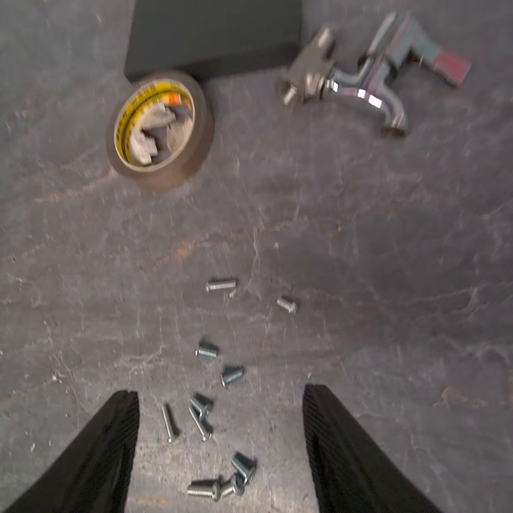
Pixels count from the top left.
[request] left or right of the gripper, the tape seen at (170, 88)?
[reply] From what I can see, left.
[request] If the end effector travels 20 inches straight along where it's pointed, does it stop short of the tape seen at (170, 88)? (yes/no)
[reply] No
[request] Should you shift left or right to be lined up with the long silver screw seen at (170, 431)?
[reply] From what I can see, left.
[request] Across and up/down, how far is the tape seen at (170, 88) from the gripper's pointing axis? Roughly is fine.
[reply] It's 2 inches left and 4 inches up in the gripper's frame.
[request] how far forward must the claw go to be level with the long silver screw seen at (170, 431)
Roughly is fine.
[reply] It's 3 inches.
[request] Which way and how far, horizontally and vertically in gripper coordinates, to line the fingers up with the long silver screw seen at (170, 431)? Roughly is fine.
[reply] Go 1 inch left and 5 inches down.
